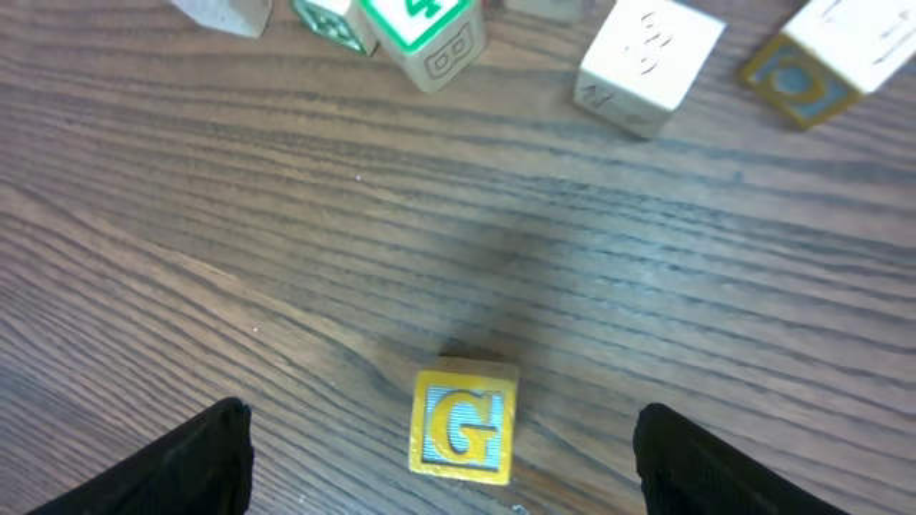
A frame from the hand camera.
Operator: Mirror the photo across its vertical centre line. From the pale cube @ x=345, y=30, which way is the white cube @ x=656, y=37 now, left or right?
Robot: Left
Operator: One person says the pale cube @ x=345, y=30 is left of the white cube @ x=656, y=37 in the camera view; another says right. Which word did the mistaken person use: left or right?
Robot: Right
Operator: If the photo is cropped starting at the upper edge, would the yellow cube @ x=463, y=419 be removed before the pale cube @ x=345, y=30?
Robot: No
